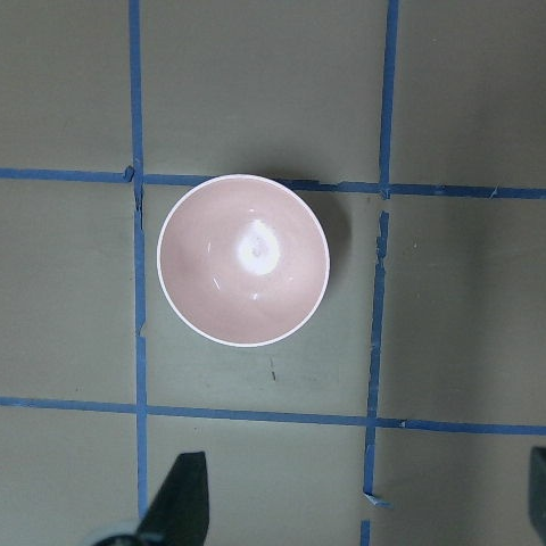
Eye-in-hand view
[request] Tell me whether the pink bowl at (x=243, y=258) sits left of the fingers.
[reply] Yes
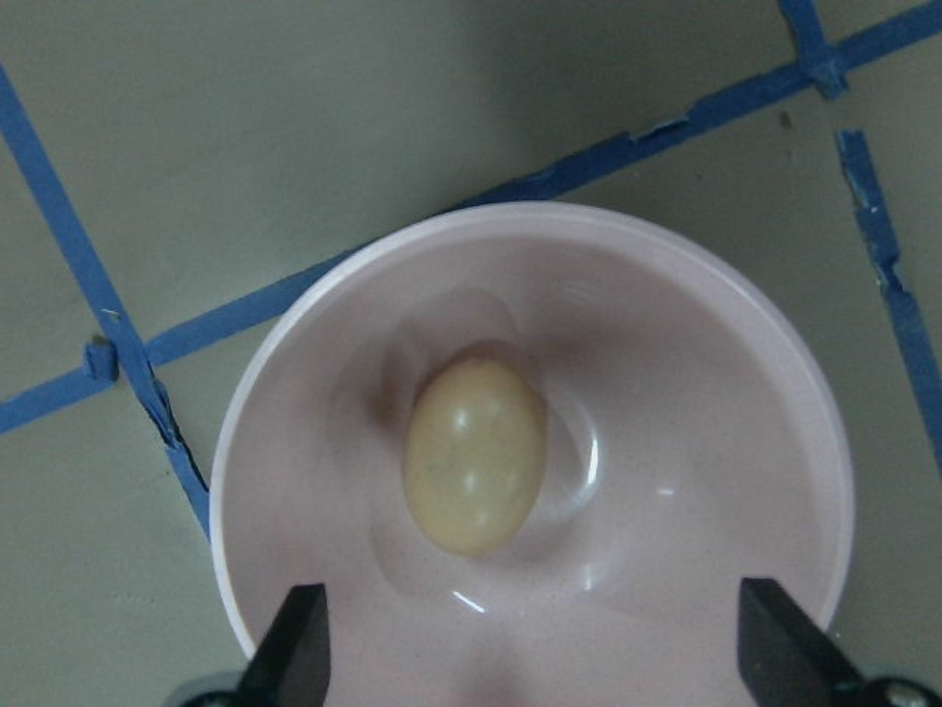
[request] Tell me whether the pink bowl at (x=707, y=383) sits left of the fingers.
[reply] No
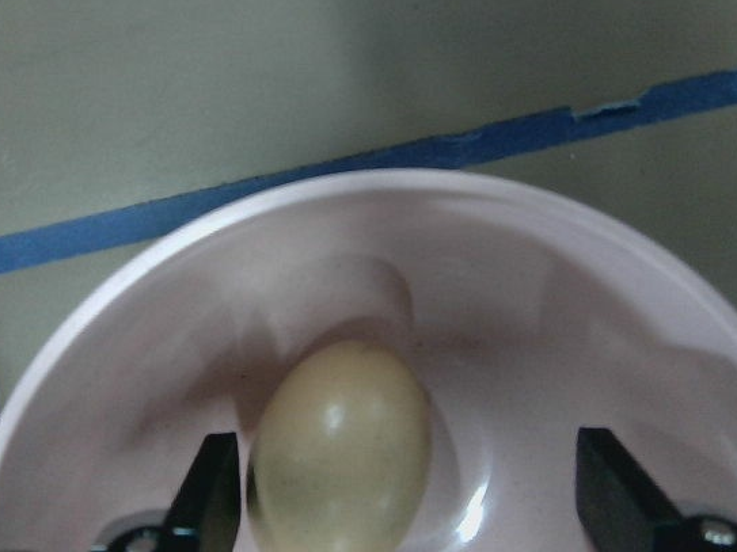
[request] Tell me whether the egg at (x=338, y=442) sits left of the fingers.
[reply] Yes
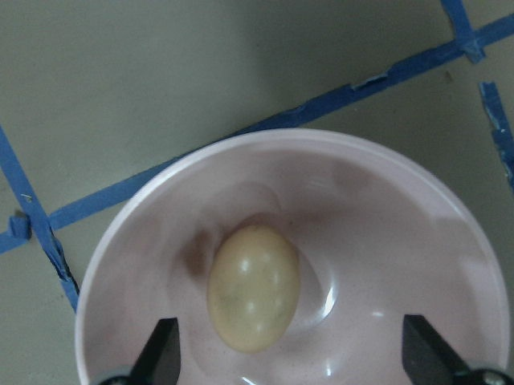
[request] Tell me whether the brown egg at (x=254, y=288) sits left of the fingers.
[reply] Yes
